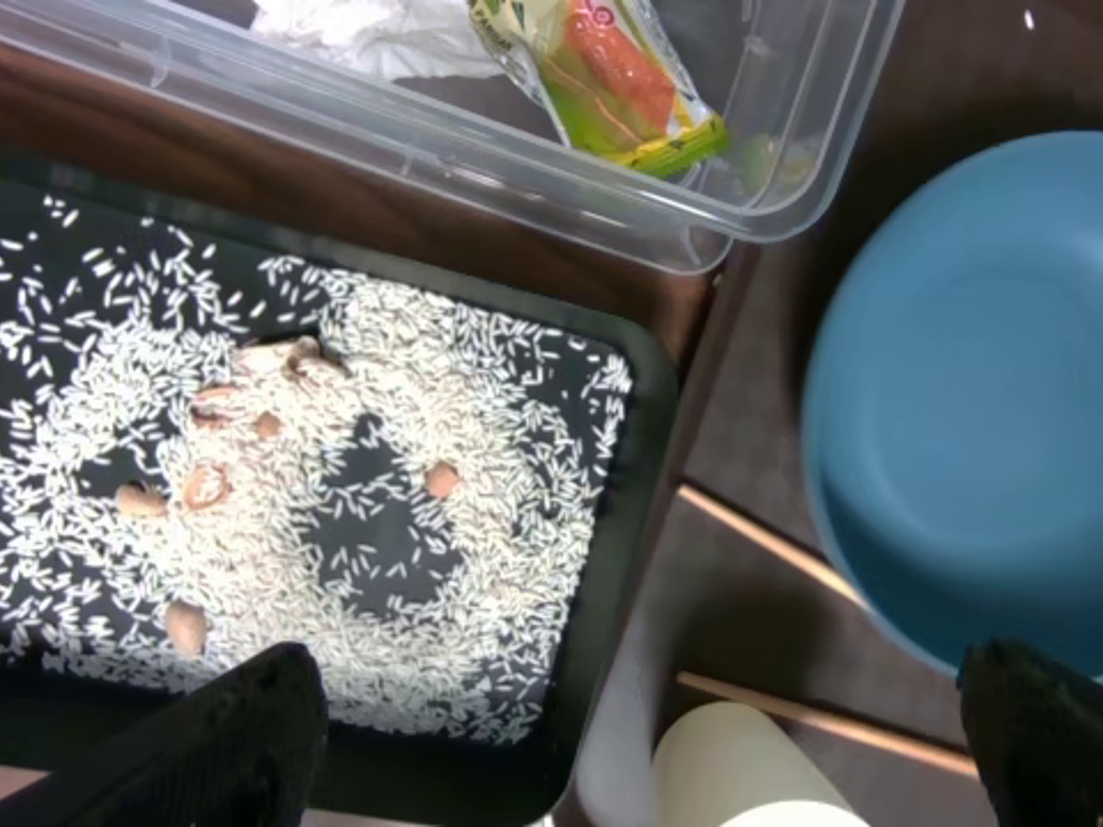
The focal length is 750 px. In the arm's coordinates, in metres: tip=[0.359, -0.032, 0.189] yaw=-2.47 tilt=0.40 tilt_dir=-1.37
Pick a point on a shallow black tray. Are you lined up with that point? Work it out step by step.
Shallow black tray: pixel (1, 715)
Spot straight below the gripper: (537, 450)
Offset right in the image: about -0.185 m
Offset up in the image: about -0.088 m
Image right, in the arm's axes = (cos(yaw), sin(yaw)) = (cos(-2.47), sin(-2.47)) = (-0.783, -0.622)
Image up, in the arm's axes = (-sin(yaw), cos(yaw)) = (0.622, -0.783)
Move = offset right * image right + offset up * image up = -0.185 * (-0.783, -0.622) + (-0.088) * (0.622, -0.783) = (0.090, 0.184) m
Target = tip + move = (0.359, -0.032) + (0.090, 0.184) = (0.449, 0.152) m
Length of the move = sqrt(0.090^2 + 0.184^2) = 0.205 m
Lined up (within 0.02 m)? 0.205 >= 0.02, so no
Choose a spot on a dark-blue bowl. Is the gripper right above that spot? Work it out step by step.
Dark-blue bowl: pixel (1062, 354)
Spot straight below the gripper: (537, 450)
Offset right in the image: about 0.221 m
Offset up in the image: about 0.038 m
Image right, in the arm's axes = (cos(yaw), sin(yaw)) = (cos(-2.47), sin(-2.47)) = (-0.783, -0.622)
Image up, in the arm's axes = (-sin(yaw), cos(yaw)) = (0.622, -0.783)
Move = offset right * image right + offset up * image up = 0.221 * (-0.783, -0.622) + 0.038 * (0.622, -0.783) = (-0.149, -0.167) m
Target = tip + move = (0.359, -0.032) + (-0.149, -0.167) = (0.210, -0.199) m
Length of the move = sqrt((-0.149)^2 + (-0.167)^2) = 0.224 m
Lined up (within 0.02 m)? 0.224 >= 0.02, so no
